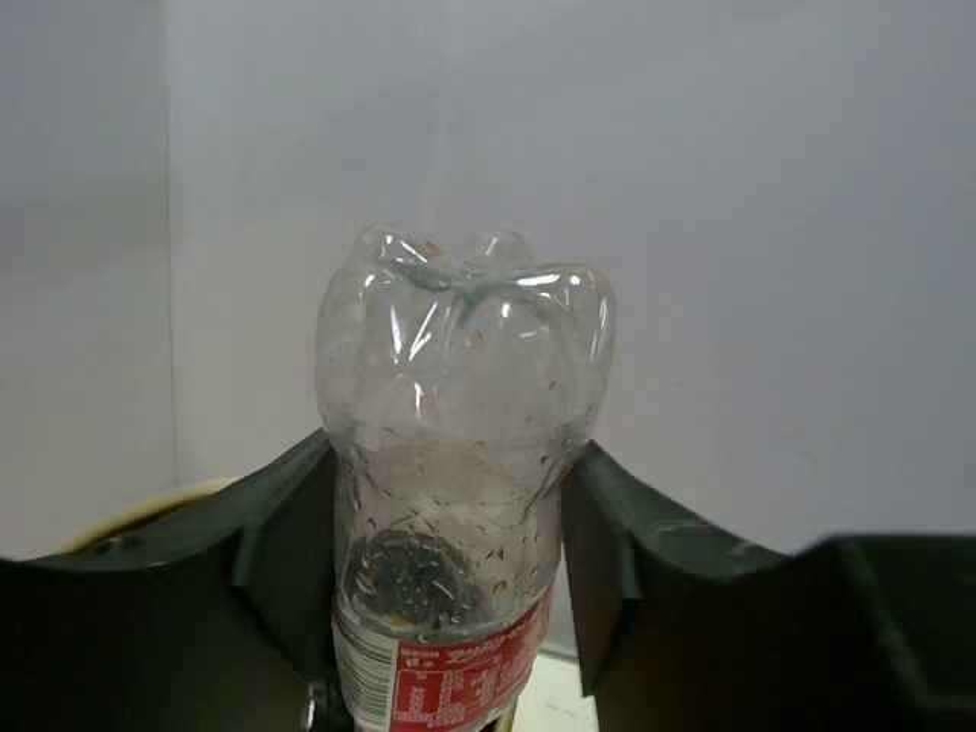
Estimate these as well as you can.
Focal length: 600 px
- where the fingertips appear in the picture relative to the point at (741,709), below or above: above
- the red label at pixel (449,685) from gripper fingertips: 5.5 cm
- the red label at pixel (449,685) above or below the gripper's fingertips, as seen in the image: below
